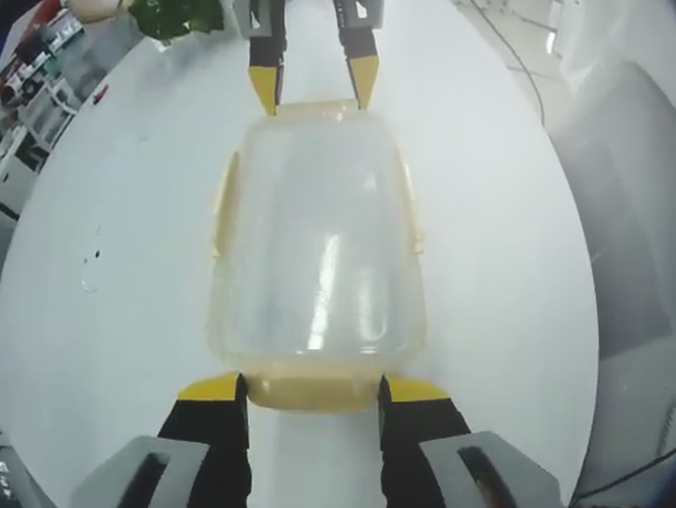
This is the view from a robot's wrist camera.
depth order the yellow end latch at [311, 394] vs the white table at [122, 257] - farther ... the white table
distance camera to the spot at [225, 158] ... 11.7 inches
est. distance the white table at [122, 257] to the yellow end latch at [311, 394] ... 11.8 inches
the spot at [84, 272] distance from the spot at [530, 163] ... 23.2 inches
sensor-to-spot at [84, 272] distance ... 10.6 inches
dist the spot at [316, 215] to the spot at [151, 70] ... 27.1 inches
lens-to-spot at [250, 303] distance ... 7.8 inches
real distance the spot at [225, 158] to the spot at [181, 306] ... 7.0 inches
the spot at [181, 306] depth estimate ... 9.2 inches
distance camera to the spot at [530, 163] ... 9.8 inches
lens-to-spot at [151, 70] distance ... 18.9 inches
